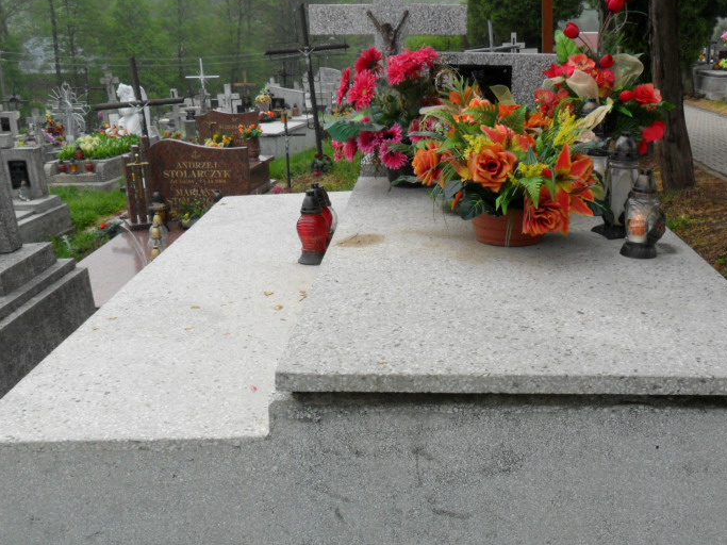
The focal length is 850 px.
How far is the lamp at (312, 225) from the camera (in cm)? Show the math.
Edge pixels: (316, 184), (312, 265)
True size ≈ 26.5 cm
Size in the image = √((316 − 312)² + (265 − 184)²) = 81 px
Distance from the camera = focal length × true size / size in the image = 850 × 26.5 / 81 = 278.1 cm
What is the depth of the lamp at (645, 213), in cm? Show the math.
Edge pixels: (651, 169), (640, 258)
True size ≈ 25.4 cm
Size in the image = √((651 − 640)² + (258 − 169)²) = 90 px
Distance from the camera = focal length × true size / size in the image = 850 × 25.4 / 90 = 239.9 cm
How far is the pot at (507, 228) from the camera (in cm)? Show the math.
Edge pixels: (483, 243), (541, 235)
True size ≈ 17.8 cm
Size in the image = √((541 − 483)² + (243 − 235)²) = 59 px
Distance from the camera = focal length × true size / size in the image = 850 × 17.8 / 59 = 256.4 cm
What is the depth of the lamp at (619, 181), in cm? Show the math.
Edge pixels: (629, 136), (606, 238)
True size ≈ 31.6 cm
Size in the image = √((629 − 606)² + (238 − 136)²) = 105 px
Distance from the camera = focal length × true size / size in the image = 850 × 31.6 / 105 = 255.8 cm
